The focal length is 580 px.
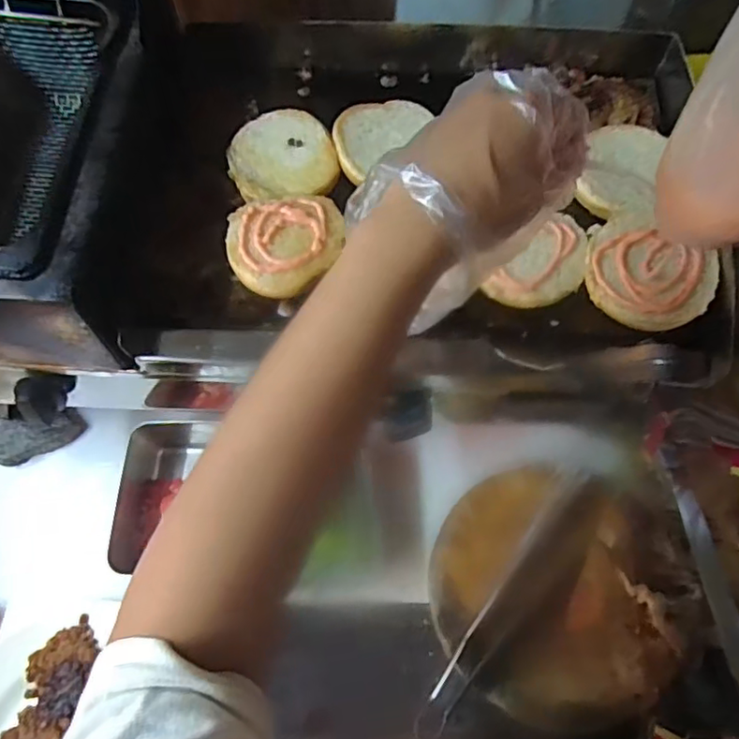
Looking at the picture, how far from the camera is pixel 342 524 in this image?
0.518 meters

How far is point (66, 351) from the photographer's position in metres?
0.413

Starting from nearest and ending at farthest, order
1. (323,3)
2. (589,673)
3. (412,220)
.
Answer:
(412,220) → (589,673) → (323,3)

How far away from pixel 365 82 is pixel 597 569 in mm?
453

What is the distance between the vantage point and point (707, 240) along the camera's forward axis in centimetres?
31.3

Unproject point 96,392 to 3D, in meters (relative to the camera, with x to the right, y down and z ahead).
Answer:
(-0.244, 0.021, 0.520)

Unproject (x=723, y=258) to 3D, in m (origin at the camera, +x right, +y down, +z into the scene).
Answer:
(0.247, -0.077, 0.415)

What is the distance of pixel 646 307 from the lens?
15.86 inches

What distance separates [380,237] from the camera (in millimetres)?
244

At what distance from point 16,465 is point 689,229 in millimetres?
586

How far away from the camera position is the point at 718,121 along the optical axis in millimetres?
259

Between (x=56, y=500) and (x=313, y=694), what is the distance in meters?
0.306

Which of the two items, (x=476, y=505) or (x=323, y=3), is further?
(x=323, y=3)

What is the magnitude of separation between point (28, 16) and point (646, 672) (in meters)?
0.694

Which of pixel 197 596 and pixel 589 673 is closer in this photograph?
pixel 197 596

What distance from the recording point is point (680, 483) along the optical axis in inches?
19.25

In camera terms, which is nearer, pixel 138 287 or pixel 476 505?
pixel 138 287

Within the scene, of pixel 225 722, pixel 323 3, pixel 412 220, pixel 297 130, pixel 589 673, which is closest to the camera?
pixel 225 722

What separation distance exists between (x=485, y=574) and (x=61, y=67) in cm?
56.8

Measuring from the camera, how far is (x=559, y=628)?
42.3cm

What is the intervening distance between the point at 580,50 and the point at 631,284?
25.0cm

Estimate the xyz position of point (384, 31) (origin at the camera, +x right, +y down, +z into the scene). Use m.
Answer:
(0.014, -0.323, 0.577)

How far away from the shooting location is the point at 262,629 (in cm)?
22.5
